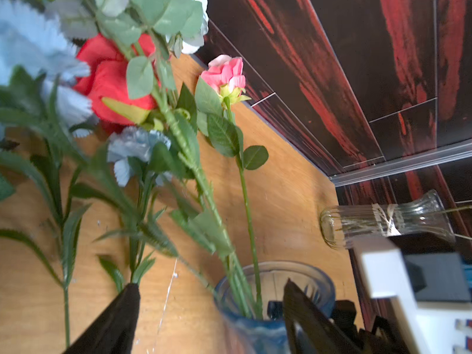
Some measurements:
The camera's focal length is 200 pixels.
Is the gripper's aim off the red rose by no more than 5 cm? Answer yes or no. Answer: No.
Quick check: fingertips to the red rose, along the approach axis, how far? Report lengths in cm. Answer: 7.8 cm.
